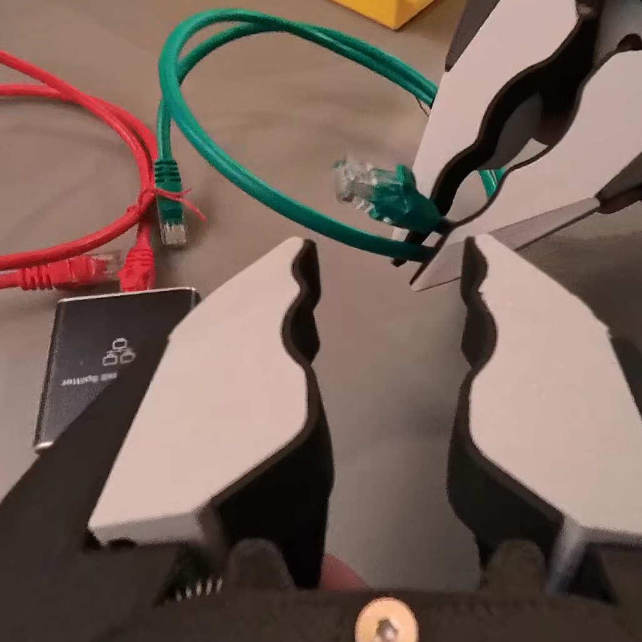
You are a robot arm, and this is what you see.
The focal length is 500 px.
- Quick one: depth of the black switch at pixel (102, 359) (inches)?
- That's 7.9 inches.
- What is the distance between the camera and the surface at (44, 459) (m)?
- Roughly 0.078 metres from the viewpoint.
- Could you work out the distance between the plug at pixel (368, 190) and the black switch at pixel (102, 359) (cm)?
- My estimate is 12.4 centimetres.
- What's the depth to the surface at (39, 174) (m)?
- It's 0.273 metres away.
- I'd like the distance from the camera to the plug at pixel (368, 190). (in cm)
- Somewhere near 13.1 centimetres.
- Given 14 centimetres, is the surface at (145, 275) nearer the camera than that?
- Nope.
